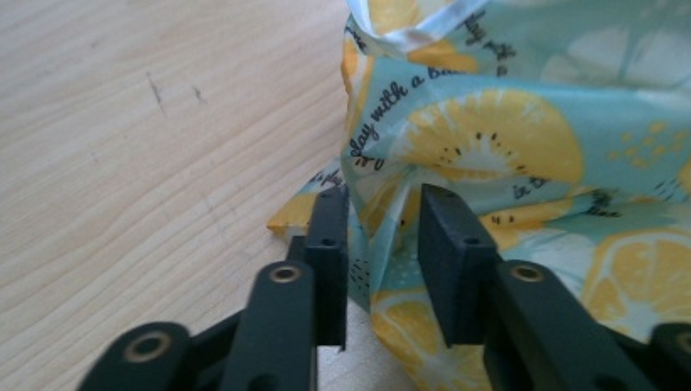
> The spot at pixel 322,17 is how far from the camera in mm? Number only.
216
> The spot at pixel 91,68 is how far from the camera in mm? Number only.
228
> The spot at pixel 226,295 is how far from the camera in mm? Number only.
146
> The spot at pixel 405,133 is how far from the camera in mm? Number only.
109
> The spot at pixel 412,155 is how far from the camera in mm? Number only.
94
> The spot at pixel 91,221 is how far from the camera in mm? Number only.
173
